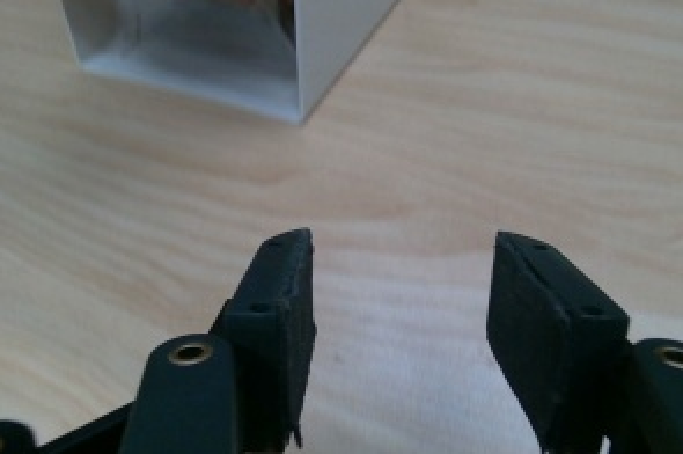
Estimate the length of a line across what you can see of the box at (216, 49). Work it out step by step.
True span: about 15.0 cm
Edges: (75, 49), (357, 49)
Span in pixels = 357 - 75 = 282 px
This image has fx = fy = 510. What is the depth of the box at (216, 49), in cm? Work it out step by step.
Depth = focal length * true span / span in pixels = 510 * 15.0 / 282 = 27.1 cm
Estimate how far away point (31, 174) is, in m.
0.22
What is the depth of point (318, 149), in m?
0.22
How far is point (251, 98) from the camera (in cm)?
24.2
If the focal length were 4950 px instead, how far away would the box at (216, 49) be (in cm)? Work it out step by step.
Depth = focal length * true span / span in pixels = 4950 * 15.0 / 282 = 263.3 cm
